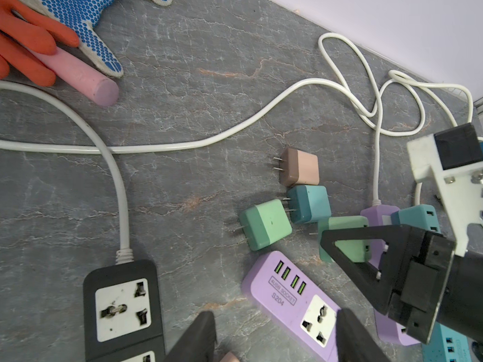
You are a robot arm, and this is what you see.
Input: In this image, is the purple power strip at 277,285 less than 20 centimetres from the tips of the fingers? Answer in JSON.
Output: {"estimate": true}
